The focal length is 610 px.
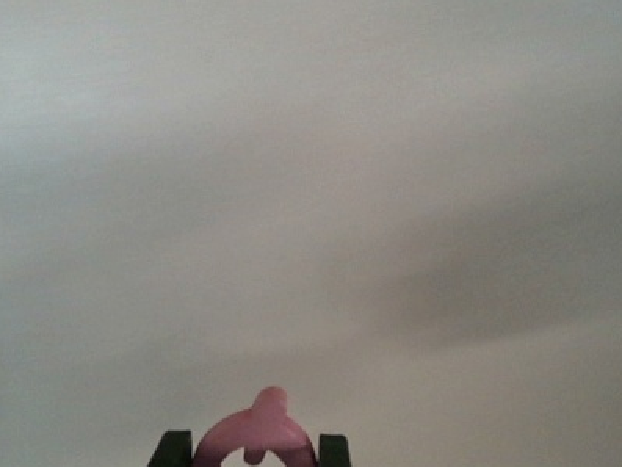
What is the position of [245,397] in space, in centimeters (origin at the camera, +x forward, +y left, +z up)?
(24.9, 2.7, -6.8)

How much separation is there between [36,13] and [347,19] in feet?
0.348

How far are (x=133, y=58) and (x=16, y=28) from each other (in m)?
0.043

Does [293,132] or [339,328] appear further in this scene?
[339,328]

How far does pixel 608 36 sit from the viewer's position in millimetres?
196

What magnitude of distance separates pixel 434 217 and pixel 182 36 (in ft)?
0.352

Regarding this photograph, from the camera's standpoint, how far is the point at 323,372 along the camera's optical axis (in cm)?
24.2

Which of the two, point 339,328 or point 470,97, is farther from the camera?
point 339,328

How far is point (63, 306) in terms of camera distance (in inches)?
9.54

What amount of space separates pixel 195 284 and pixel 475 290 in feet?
0.349

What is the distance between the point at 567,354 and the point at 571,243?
0.147 ft

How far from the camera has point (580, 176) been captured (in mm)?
210

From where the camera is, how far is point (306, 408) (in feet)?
0.815

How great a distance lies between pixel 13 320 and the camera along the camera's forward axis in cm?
24.6

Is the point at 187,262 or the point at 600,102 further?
the point at 187,262

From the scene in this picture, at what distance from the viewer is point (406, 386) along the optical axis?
24.1 cm

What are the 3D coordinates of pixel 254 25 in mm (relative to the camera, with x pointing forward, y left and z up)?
(203, 19, 69)

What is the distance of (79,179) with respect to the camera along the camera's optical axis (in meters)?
0.225

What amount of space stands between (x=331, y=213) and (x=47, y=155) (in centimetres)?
10.7

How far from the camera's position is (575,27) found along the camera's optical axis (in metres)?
0.196

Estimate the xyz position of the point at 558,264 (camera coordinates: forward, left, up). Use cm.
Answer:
(22.0, -8.9, -1.1)
